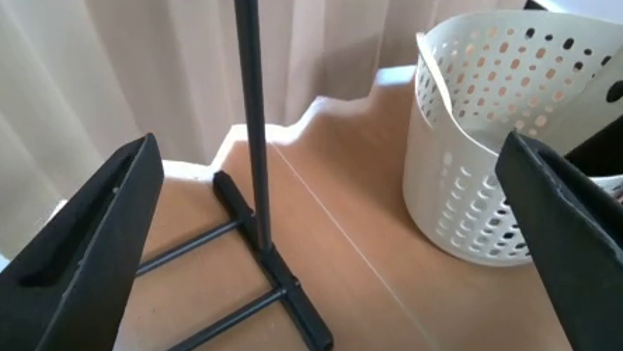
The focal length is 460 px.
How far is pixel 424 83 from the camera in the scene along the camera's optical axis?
28.09 inches

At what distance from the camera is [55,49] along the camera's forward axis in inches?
24.60

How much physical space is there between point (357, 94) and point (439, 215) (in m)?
0.40

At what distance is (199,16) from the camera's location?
729mm

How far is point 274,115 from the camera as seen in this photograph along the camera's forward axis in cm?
98.8

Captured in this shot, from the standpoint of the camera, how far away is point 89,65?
0.70 m

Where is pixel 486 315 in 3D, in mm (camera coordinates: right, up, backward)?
(304, -243, -811)

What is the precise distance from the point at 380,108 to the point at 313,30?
294 millimetres

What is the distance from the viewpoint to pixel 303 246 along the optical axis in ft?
2.88

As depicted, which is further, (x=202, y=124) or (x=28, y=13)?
(x=202, y=124)

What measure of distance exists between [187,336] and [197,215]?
0.24 meters

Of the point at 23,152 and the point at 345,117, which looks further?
the point at 345,117

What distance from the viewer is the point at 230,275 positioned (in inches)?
32.87

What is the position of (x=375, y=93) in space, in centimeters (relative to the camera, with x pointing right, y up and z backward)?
(15.8, 20.5, -114.5)

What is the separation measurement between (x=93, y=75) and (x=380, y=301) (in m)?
0.61

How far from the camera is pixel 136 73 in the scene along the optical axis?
760 mm

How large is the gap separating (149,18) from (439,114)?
1.448 ft

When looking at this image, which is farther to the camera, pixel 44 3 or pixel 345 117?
pixel 345 117

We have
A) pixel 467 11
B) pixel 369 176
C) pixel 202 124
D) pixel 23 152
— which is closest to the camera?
pixel 23 152

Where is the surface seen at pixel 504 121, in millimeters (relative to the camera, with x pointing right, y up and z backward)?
(412, 117, -991)

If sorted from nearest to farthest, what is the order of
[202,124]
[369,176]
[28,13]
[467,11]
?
[28,13] → [202,124] → [369,176] → [467,11]

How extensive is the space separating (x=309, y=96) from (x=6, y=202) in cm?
61.8

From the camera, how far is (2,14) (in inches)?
21.21
